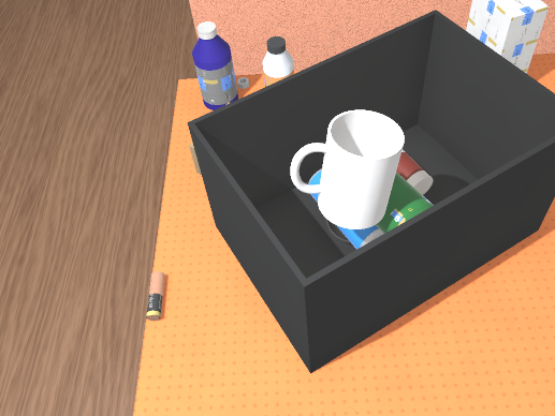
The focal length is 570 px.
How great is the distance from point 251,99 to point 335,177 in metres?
0.162

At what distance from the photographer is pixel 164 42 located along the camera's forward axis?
211.9 centimetres

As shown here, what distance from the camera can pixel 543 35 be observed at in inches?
53.83

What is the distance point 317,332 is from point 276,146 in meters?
0.272

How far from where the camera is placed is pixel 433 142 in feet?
3.016

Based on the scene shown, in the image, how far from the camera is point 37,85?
2.025m

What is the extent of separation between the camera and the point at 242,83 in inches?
40.92

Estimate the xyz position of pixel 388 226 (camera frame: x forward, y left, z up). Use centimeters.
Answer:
(68.7, -13.2, -2.2)

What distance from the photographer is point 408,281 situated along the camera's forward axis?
2.222 ft

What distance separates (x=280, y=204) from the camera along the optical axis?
86.9cm

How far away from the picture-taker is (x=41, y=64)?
209.2cm

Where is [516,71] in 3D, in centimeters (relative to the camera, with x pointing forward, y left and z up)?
(69.0, -29.2, 16.7)

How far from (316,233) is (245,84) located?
0.341m

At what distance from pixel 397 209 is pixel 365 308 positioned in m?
0.120

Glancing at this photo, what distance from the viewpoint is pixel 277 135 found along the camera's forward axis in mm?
775

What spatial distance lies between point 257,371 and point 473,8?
0.648m

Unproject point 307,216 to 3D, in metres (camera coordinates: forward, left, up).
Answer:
(0.852, -0.045, -0.011)
